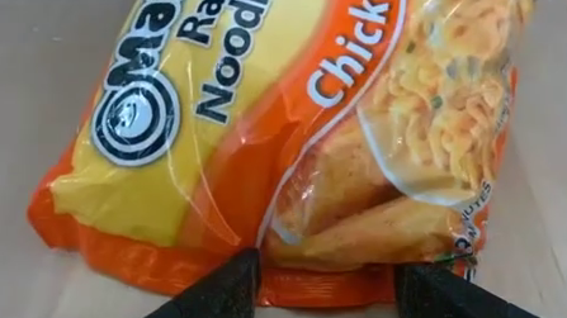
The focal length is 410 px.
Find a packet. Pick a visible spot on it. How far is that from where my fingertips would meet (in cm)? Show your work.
Where the fingertips would meet: pixel (323, 265), depth ≈ 11.0 cm
Packet: pixel (294, 131), depth ≈ 9.5 cm
Forward = object depth - fingertip depth = 9.5 - 11.0 = -1.5 cm
Right of the fingertips ≈ -0.8 cm
Down from the fingertips ≈ -3.4 cm
Straight-line distance = √(forward² + right² + down²) = √((-1.5)² + (-0.8)² + (-3.4)²) = 3.8 cm
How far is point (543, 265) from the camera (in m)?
0.12
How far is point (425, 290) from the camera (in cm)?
8.5
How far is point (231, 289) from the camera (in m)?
0.08
